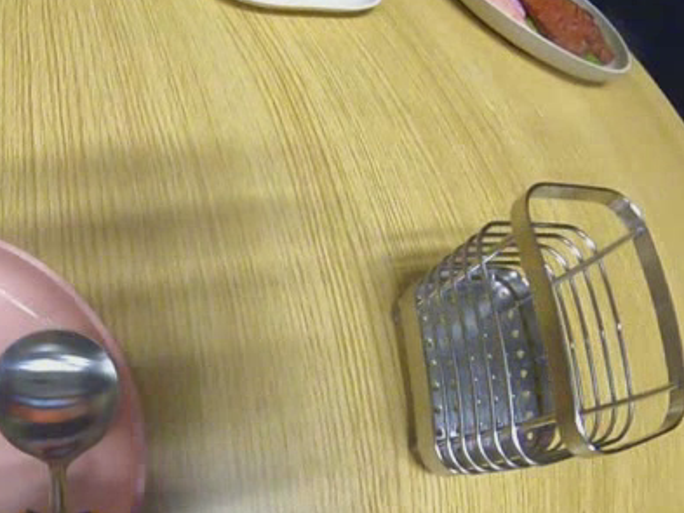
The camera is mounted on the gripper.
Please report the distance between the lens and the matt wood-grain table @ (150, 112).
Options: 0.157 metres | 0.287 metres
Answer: 0.287 metres
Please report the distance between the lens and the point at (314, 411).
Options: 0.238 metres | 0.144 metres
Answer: 0.238 metres
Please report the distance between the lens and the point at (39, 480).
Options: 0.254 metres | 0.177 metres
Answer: 0.177 metres
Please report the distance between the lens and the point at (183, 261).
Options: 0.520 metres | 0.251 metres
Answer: 0.251 metres
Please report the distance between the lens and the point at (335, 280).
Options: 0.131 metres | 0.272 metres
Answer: 0.272 metres
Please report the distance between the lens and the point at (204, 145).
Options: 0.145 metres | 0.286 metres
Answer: 0.286 metres
